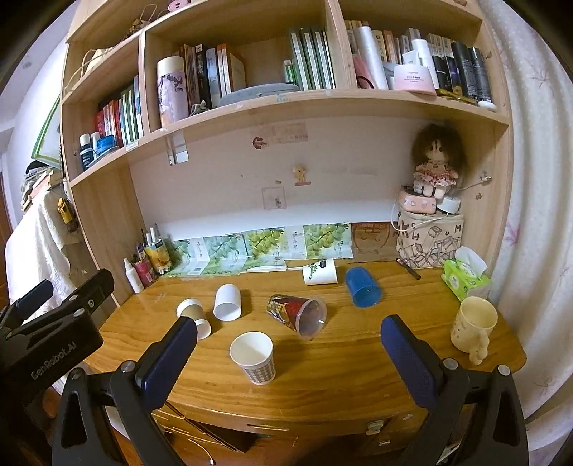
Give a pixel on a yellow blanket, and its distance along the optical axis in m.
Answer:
No yellow blanket in view, so I can't say.
How far back from the lens is the green tissue pack?
Answer:
It's 0.420m away.
Between pixel (190, 310) and the box @ (428, 219), what's the distance?
Answer:
Roughly 0.643m.
Find a cream mug and give the pixel.
Answer:
(472, 324)
